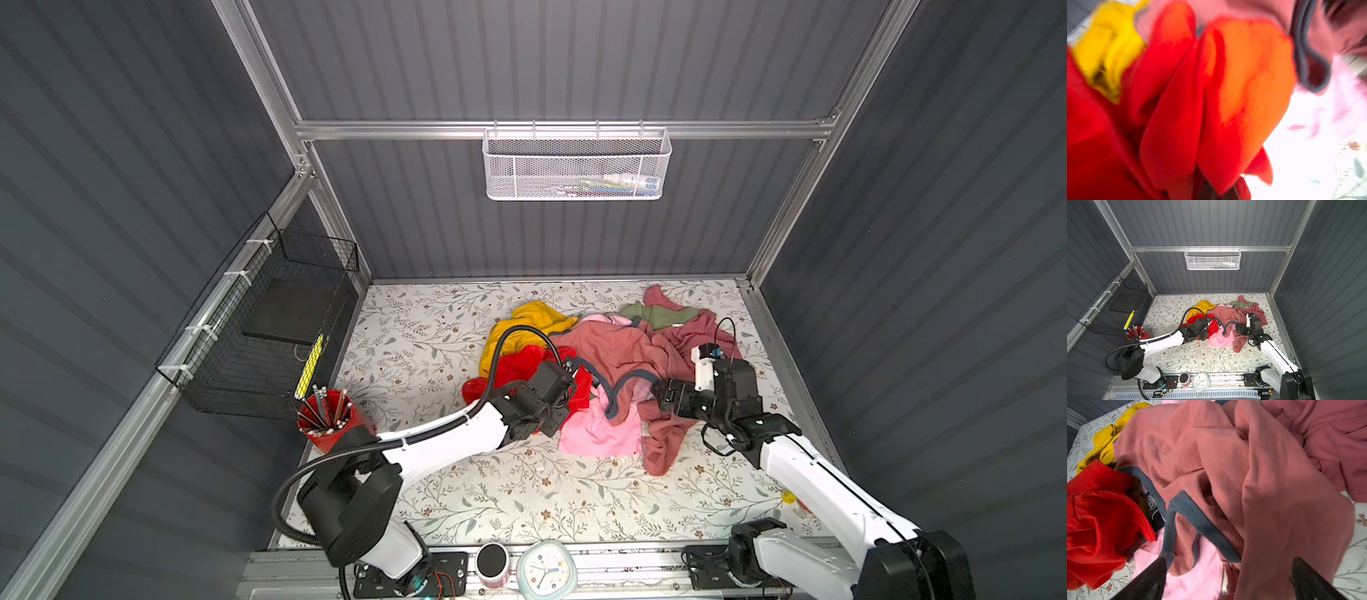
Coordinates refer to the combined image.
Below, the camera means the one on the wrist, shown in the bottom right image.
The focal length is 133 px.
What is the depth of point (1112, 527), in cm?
18.6
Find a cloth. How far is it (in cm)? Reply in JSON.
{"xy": [1094, 520], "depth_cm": 16.9}
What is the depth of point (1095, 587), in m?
0.21
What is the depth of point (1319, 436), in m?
0.15
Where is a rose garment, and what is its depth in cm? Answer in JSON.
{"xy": [1262, 476], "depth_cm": 12.4}
